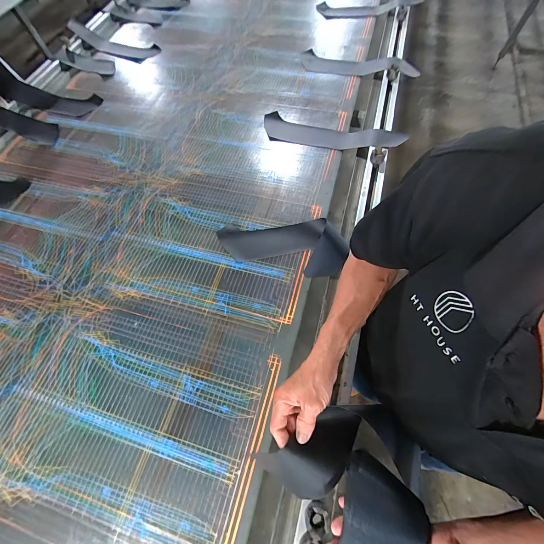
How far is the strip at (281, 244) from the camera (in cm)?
64.5
